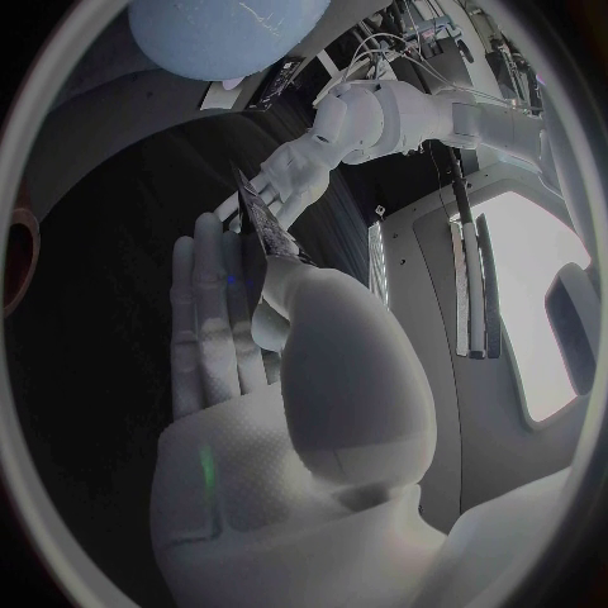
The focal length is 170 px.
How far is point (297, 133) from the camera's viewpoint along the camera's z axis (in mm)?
1295

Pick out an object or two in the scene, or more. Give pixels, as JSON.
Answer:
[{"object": "packet", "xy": [260, 228]}]
